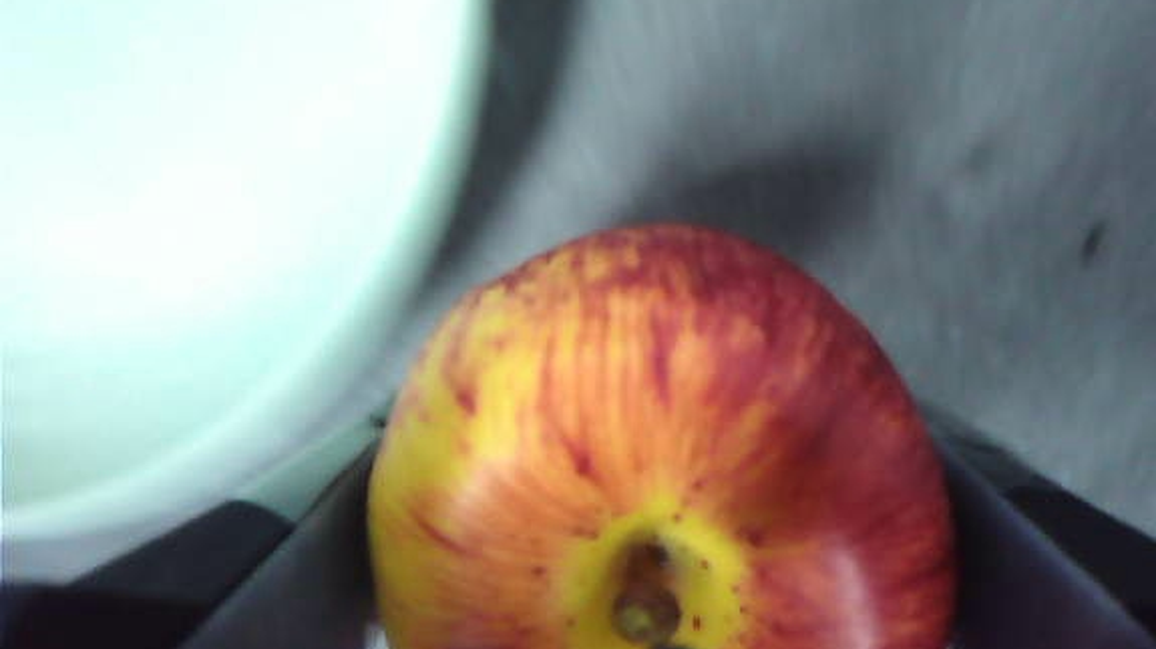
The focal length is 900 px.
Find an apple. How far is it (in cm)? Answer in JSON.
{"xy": [650, 447], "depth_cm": 8.6}
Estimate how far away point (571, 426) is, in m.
0.086
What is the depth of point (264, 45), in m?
0.165
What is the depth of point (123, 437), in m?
0.165
